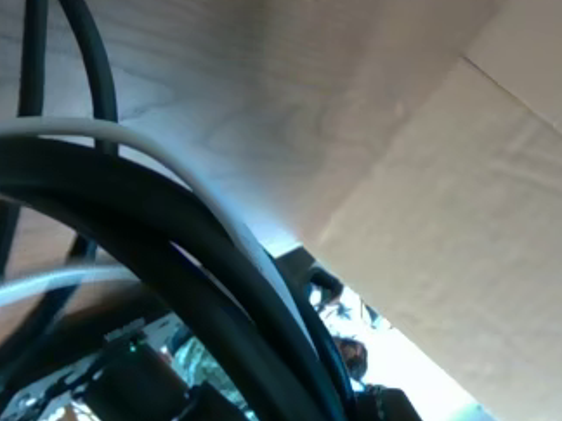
<question>Verify: pixel <422, 265> has smaller depth from the camera than pixel <236, 75>.</question>
<answer>No</answer>
<question>If I'm looking through this camera, how far away is pixel <217, 383>? A rough figure will do. Spell it out.</question>
<answer>Four hundred thirty-six millimetres</answer>
<question>I'm wondering how far pixel <498, 120> is from pixel <236, 75>. A rough figure will do. Spell it out.</question>
<answer>Five hundred ninety-five millimetres</answer>
<question>How much more distant than pixel <261, 394> is pixel <457, 84>? A rough figure will do. Spell it out.</question>
<answer>Seven hundred sixty-one millimetres</answer>
<question>Please give distance of pixel <457, 84> from pixel <217, 383>. A rough figure will do. Spell it out.</question>
<answer>Six hundred three millimetres</answer>
